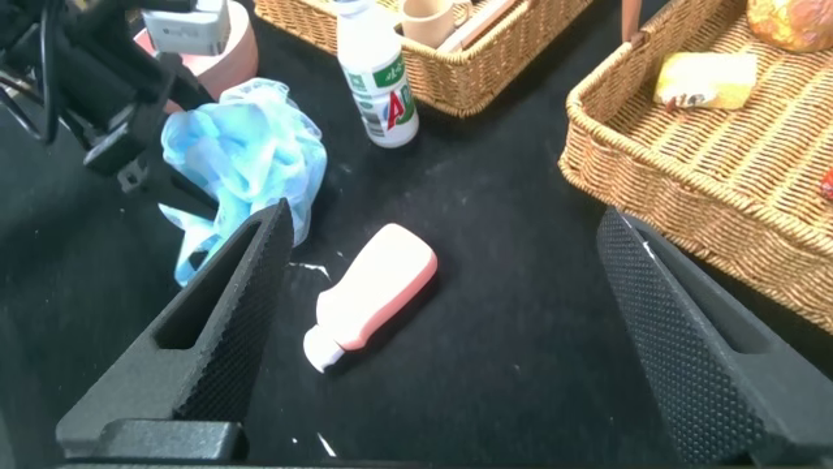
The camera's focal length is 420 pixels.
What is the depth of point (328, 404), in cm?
29.5
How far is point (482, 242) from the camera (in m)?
0.33
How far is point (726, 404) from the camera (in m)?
0.07
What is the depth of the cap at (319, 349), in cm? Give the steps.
True size ≈ 2.8 cm
Edge pixels: (305, 335), (333, 363)
Size in pixels = √((333 − 305)² + (363 − 335)²) = 40 px
Depth = focal length × true size / size in pixels = 420 × 2.8 / 40 = 29.4 cm
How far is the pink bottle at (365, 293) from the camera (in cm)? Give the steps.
True size ≈ 11.4 cm
Edge pixels: (306, 353), (419, 240)
Size in pixels = √((419 − 306)² + (353 − 240)²) = 160 px
Depth = focal length × true size / size in pixels = 420 × 11.4 / 160 = 29.9 cm
